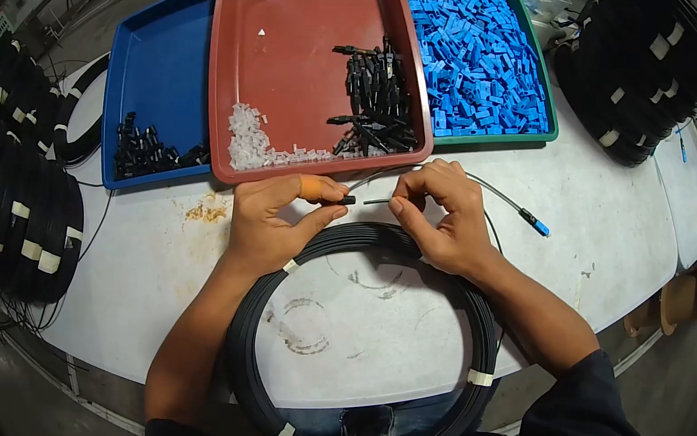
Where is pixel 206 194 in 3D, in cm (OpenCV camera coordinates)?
(-19.0, -2.9, 34.0)

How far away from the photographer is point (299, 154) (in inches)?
13.80

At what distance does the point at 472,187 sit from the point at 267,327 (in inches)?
10.24

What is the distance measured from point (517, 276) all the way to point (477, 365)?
0.345 ft

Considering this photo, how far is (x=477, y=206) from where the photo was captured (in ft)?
0.728

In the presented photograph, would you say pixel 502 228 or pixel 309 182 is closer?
pixel 309 182

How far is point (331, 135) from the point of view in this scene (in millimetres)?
353

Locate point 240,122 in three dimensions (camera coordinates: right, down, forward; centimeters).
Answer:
(-14.2, -12.4, 33.4)

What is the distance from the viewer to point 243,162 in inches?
13.08

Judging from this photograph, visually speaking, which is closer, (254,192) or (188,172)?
(254,192)

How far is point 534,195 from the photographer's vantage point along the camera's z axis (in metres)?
0.335

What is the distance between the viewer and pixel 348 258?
1.049ft

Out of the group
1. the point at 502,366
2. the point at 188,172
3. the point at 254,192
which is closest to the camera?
the point at 254,192

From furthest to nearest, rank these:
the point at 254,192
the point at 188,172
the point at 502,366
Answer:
the point at 188,172 → the point at 502,366 → the point at 254,192

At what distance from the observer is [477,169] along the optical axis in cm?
34.6

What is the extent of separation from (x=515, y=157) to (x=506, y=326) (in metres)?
0.236

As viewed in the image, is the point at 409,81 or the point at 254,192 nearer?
the point at 254,192

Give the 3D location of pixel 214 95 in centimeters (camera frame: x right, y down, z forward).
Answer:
(-16.5, -14.8, 29.2)

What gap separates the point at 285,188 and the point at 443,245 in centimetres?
14.0

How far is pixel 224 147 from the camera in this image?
1.035ft

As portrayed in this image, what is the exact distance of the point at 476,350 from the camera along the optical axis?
0.263 metres

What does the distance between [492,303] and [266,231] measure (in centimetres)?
24.1

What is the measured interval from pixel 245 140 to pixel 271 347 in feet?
0.844
